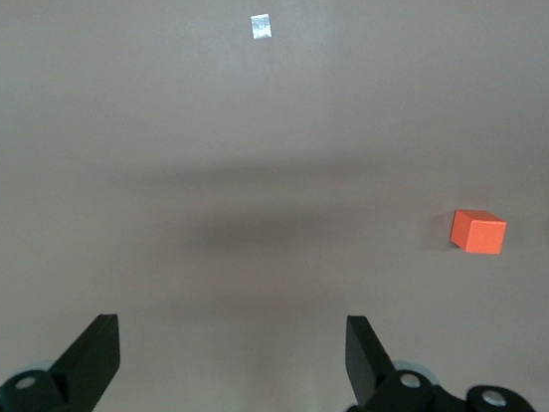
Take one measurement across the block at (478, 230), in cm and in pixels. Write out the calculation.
Real size ~ 6.2 cm
Edge pixels: (474, 252), (482, 211)
Size in pixels = sqrt((482 - 474)**2 + (252 - 211)**2) = 42 px
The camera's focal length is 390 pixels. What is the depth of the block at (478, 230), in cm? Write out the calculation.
Distance = focal length * real size / size in pixels = 390 * 6.2 / 42 = 57.6 cm
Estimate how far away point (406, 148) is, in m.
0.559
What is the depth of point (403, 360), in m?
0.638
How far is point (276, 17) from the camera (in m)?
0.518
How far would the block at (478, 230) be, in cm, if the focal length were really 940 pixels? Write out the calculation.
Distance = focal length * real size / size in pixels = 940 * 6.2 / 42 = 138.8 cm
